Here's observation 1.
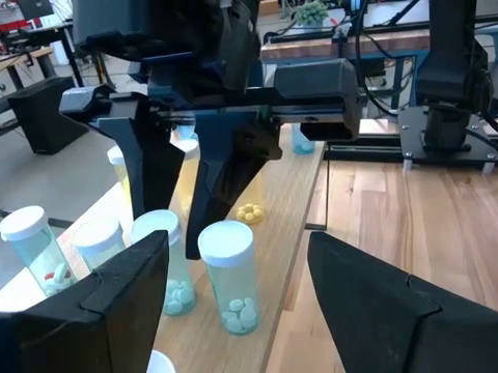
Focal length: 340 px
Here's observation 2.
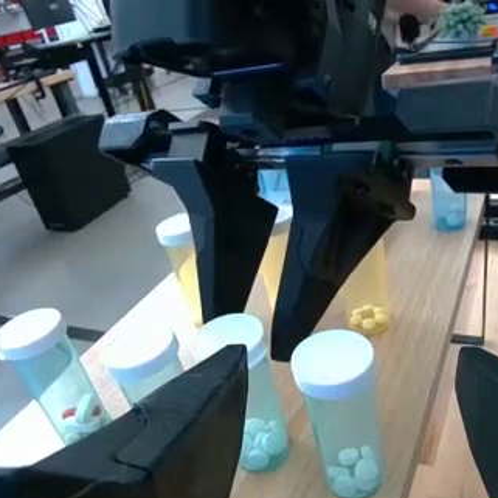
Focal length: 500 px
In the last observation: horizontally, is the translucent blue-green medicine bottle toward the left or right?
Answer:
Right.
